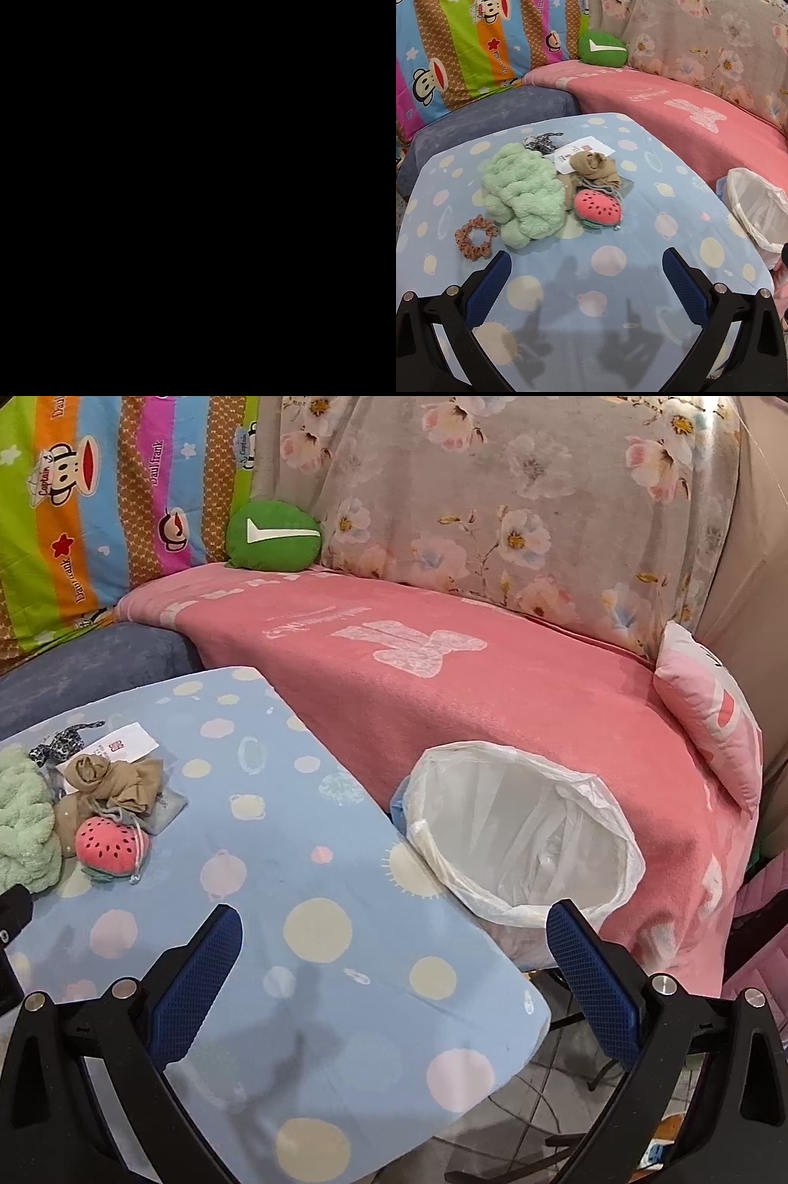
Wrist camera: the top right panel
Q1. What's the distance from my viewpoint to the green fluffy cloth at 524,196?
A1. 20.8 cm

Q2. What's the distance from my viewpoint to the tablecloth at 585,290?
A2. 21.0 cm

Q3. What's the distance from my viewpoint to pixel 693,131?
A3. 46.3 cm

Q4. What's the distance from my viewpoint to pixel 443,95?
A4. 55.4 cm

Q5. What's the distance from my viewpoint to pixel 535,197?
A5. 21.4 cm

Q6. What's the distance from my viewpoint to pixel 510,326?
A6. 16.7 cm

